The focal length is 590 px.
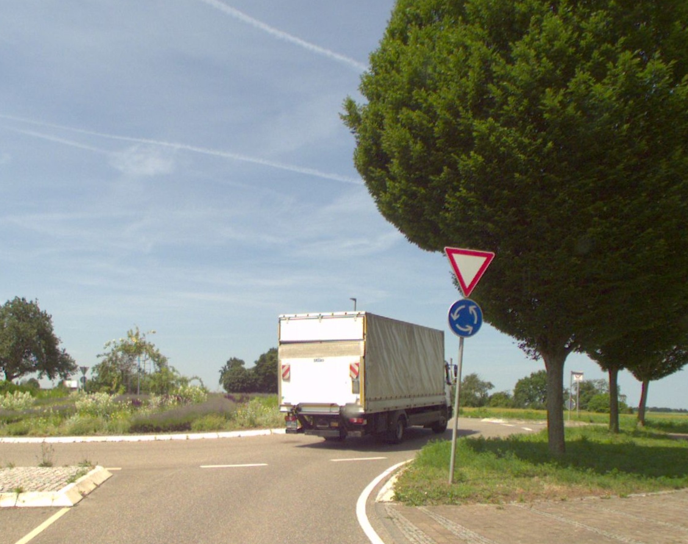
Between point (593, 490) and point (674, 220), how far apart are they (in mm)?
4122

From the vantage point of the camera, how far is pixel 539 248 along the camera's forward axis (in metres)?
10.6

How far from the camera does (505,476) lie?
394 inches

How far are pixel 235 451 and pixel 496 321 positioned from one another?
7091mm

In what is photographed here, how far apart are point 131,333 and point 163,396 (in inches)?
243

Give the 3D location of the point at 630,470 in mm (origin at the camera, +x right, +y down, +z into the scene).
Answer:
(4998, 3526, 11190)

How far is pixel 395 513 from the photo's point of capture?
7.36 metres

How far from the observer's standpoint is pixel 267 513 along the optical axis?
7.07 m

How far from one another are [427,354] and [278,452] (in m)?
7.25

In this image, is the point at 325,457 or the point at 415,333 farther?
the point at 415,333

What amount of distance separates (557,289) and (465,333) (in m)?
2.22

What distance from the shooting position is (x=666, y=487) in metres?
9.83

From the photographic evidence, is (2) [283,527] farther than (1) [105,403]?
No

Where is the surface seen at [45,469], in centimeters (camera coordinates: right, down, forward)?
(-527, 336, 933)

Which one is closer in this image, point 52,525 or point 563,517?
point 52,525

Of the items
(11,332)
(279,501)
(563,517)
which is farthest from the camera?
(11,332)

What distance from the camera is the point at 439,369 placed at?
2110 cm

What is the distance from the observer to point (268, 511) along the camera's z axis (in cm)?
725

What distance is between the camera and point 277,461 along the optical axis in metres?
12.7

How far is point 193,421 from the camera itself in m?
19.5

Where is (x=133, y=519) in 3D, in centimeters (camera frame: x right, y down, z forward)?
(-253, 290, 645)

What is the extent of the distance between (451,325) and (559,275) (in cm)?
214

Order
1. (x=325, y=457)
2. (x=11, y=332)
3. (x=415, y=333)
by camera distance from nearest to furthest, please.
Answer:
(x=325, y=457), (x=415, y=333), (x=11, y=332)
